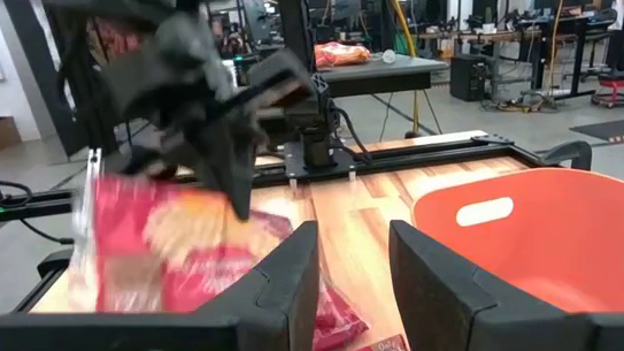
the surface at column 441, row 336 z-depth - 70 millimeters
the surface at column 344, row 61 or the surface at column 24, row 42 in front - The surface at column 344, row 61
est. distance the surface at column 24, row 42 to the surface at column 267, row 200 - 4007 millimeters
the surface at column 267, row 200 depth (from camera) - 621 millimeters
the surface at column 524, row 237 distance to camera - 348 millimeters
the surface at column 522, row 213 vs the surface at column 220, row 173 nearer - The surface at column 220, row 173
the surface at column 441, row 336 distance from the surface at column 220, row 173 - 234 millimeters
